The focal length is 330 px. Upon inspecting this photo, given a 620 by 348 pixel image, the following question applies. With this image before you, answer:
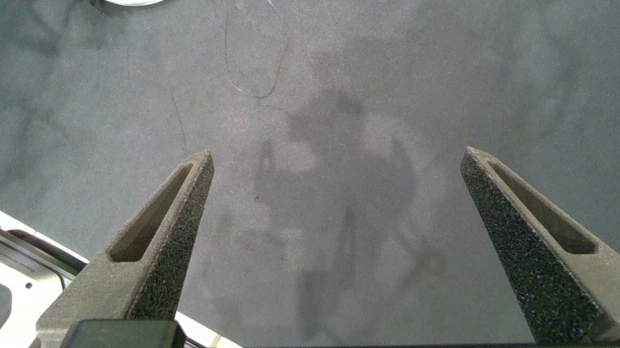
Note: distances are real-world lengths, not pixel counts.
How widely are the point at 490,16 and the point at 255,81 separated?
0.179m

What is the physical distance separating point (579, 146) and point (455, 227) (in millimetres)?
110

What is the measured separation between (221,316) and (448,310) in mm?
205

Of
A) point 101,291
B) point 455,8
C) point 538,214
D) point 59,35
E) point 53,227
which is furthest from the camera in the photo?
point 53,227

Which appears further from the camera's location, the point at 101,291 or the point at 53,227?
the point at 53,227

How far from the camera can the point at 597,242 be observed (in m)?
0.080

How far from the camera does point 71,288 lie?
0.070m

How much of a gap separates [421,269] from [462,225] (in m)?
0.051

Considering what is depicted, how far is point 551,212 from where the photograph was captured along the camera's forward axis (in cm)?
9.1

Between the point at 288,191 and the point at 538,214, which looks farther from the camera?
the point at 288,191

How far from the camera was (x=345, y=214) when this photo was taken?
0.275 m

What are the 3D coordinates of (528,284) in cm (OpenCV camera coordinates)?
(5.8, 3.0, 8.7)

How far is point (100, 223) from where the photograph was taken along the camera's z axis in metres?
0.294

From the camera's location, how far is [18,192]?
0.294 meters

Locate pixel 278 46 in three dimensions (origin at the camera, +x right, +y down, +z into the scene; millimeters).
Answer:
(-24, -98, 251)

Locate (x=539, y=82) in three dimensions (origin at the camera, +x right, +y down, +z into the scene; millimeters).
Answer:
(170, -68, 242)

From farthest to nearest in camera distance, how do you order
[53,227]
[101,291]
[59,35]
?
[53,227] > [59,35] > [101,291]

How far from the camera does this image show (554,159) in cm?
25.2

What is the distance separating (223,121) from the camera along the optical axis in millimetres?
267

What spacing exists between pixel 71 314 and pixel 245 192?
21.3 cm

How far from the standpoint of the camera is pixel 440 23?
23.9 cm

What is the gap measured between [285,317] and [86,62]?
0.276 m
